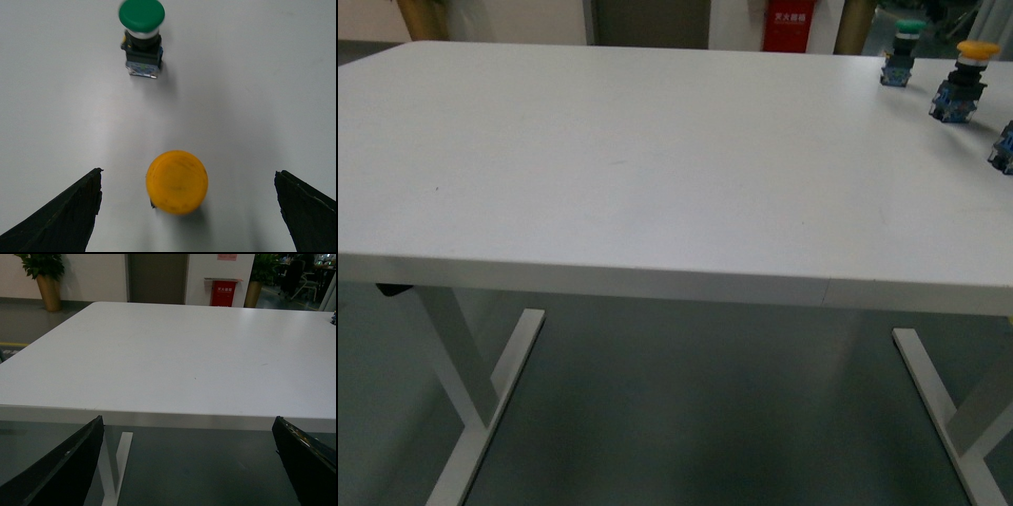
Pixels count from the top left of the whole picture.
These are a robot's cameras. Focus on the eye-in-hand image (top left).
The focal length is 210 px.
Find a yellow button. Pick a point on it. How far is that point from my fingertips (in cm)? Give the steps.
Where the fingertips would meet: at (184, 175), depth: about 10.0 cm
Yellow button: at (177, 182), depth: about 12.0 cm
Forward = object depth - fingertip depth = 12.0 - 10.0 = 2.0 cm
Right of the fingertips: about -0.3 cm
Down from the fingertips: about 0.8 cm
Distance = sqrt(forward^2 + right^2 + down^2) = sqrt(2.0^2 + (-0.3)^2 + 0.8^2) = 2.2 cm
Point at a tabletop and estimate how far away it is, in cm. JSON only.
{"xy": [252, 94], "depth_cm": 23.3}
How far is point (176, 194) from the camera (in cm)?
11.8
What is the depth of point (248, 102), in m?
0.229
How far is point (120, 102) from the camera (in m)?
0.218
